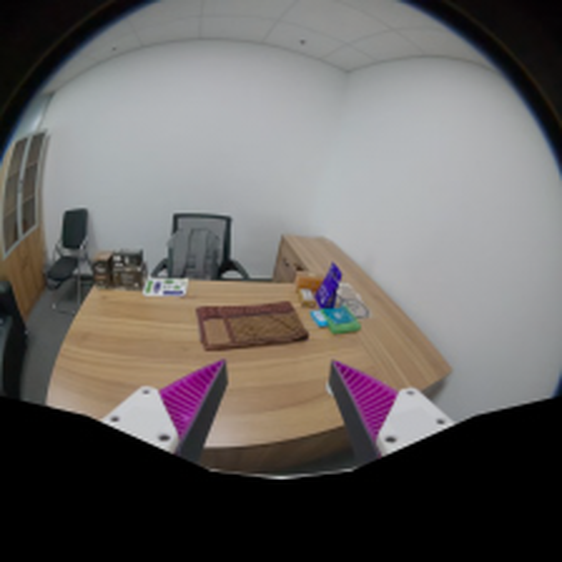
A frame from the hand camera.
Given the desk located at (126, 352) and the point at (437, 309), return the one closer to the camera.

The desk located at (126, 352) is in front.

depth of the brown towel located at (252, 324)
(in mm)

I'd say 755 millimeters.

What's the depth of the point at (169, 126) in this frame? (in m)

Estimated at 1.300 meters.

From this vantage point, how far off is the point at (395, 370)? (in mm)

It's roughly 701 millimeters from the lens.

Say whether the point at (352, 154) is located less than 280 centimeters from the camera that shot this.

Yes.

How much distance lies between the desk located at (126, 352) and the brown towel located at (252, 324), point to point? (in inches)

Around 17.5 inches.

